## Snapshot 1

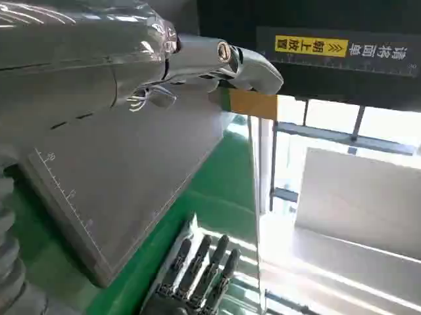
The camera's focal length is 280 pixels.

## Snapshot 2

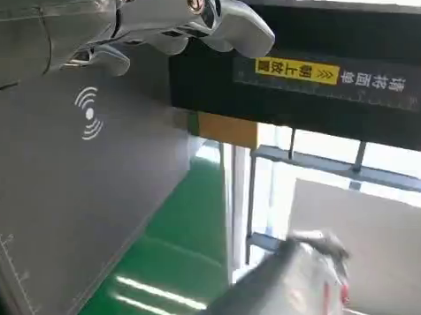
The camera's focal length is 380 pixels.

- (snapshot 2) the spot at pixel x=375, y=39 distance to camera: 40 centimeters
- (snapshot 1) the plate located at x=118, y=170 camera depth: 35 centimeters
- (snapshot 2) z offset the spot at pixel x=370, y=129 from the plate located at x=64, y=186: 8 centimeters
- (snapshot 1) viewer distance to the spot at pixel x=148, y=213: 43 centimeters
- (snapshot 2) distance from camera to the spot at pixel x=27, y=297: 35 centimeters
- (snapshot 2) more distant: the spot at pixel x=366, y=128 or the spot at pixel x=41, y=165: the spot at pixel x=366, y=128
